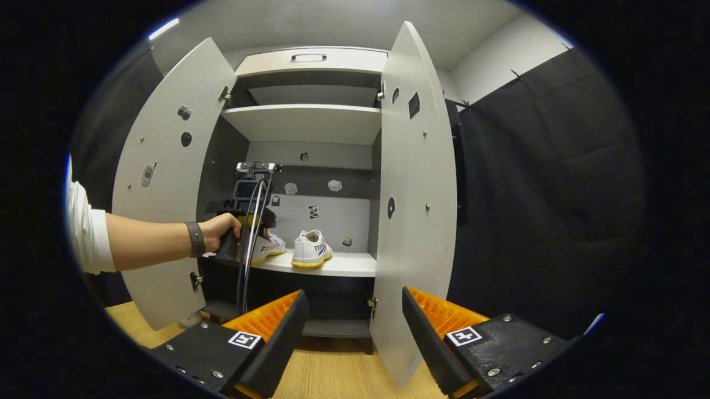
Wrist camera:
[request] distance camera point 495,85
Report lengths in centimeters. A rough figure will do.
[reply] 102 centimeters
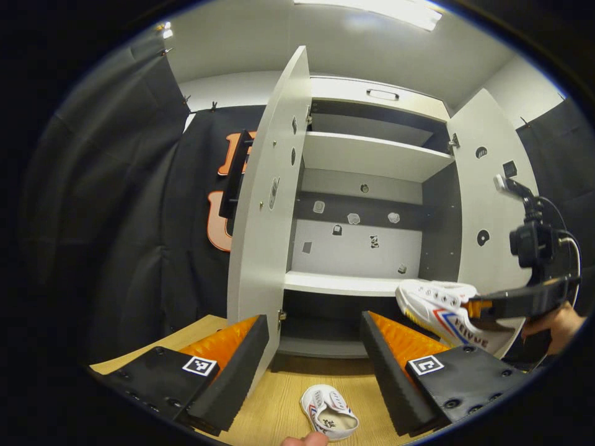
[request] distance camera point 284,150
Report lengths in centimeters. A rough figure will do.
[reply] 30 centimeters
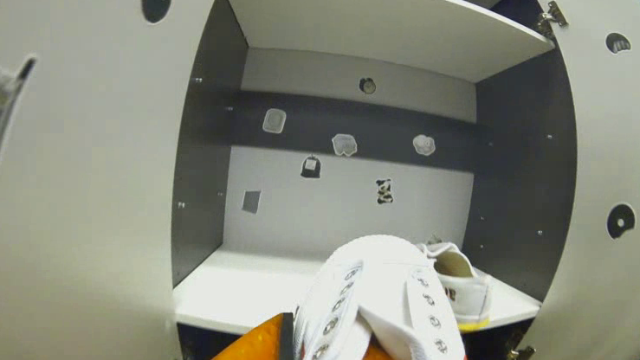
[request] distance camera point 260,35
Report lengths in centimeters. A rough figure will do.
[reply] 43 centimeters
